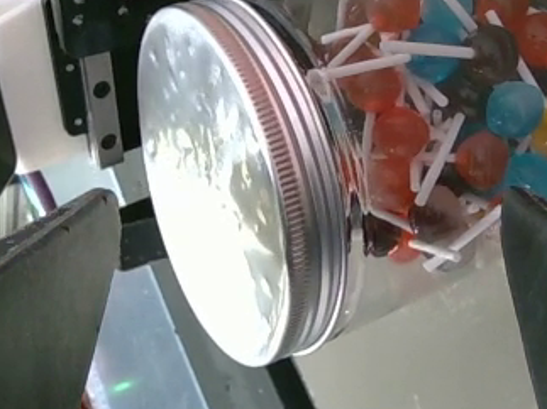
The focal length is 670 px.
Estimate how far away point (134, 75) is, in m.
0.221
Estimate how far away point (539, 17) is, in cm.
17.3
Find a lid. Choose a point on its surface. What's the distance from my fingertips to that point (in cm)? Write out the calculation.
Where the fingertips would meet: pixel (308, 205), depth ≈ 14.9 cm
Lid: pixel (236, 144), depth ≈ 13.4 cm
Ahead = object depth - fingertip depth = 13.4 - 14.9 = -1.5 cm
Right of the fingertips ≈ -1.4 cm
Down from the fingertips ≈ -1.4 cm
Distance = √(ahead² + right² + down²) = √((-1.5)² + (-1.4)² + (-1.4)²) = 2.5 cm
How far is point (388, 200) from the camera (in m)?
0.137
